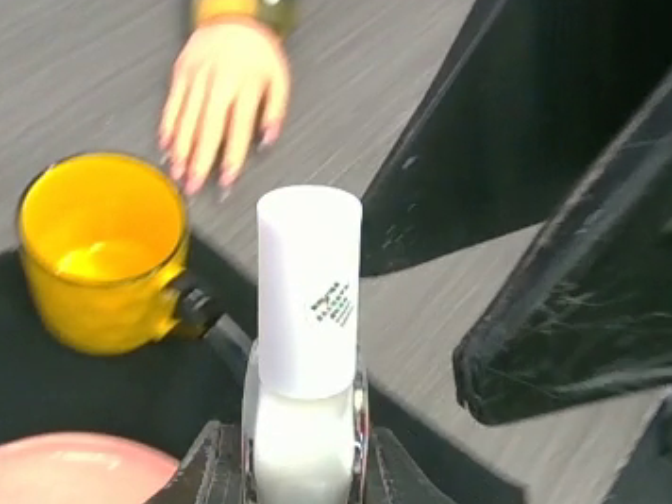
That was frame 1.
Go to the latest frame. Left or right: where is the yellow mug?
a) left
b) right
a)

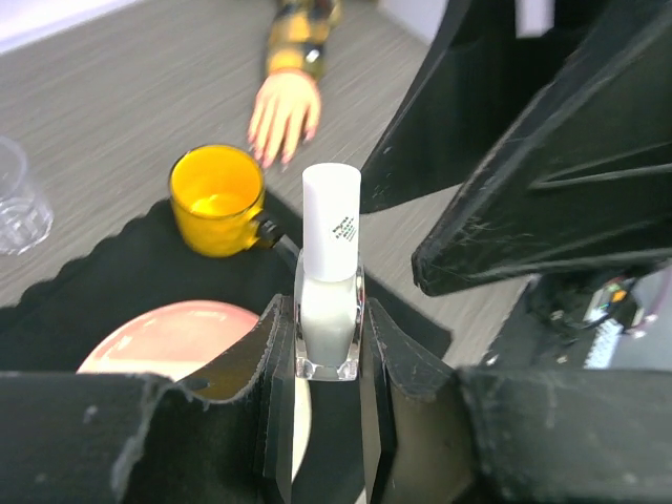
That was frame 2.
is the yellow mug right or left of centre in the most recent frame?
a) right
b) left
b)

